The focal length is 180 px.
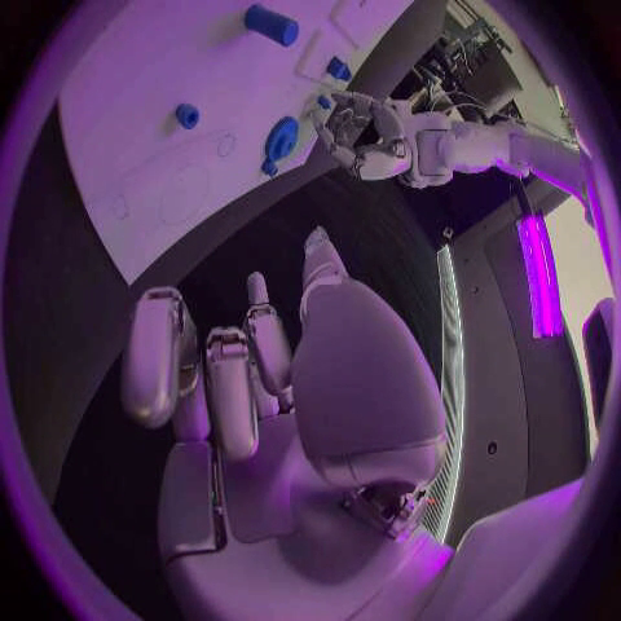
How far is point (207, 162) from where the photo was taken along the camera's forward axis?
0.14 metres

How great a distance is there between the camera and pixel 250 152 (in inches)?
7.27

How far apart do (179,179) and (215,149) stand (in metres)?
0.04

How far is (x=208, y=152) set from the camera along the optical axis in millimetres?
131

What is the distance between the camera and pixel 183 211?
156 mm

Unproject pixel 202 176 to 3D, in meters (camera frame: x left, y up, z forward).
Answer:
(0.113, 0.117, 0.148)

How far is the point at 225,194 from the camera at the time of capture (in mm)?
208

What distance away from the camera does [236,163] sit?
0.18 metres

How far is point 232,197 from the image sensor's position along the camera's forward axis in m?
0.23

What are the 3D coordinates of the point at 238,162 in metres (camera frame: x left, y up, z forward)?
(0.087, 0.151, 0.182)

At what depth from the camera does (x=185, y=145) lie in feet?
0.34

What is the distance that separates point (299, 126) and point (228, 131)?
0.15 meters

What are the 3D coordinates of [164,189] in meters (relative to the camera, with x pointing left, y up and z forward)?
(0.131, 0.090, 0.114)

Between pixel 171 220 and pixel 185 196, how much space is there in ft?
0.09

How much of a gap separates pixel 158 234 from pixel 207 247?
14.2cm

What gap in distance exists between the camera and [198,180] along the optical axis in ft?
0.48
